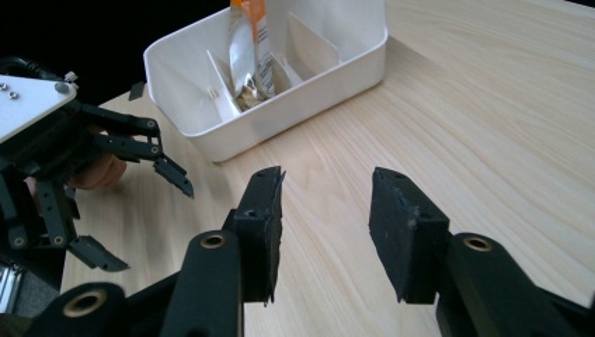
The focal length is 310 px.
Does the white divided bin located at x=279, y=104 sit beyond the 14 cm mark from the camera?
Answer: Yes.
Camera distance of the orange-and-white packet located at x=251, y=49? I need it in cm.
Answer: Approx. 30.5 cm.
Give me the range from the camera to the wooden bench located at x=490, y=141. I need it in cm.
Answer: Approx. 24.9 cm.
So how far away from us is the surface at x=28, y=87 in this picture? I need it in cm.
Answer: Approx. 18.2 cm.
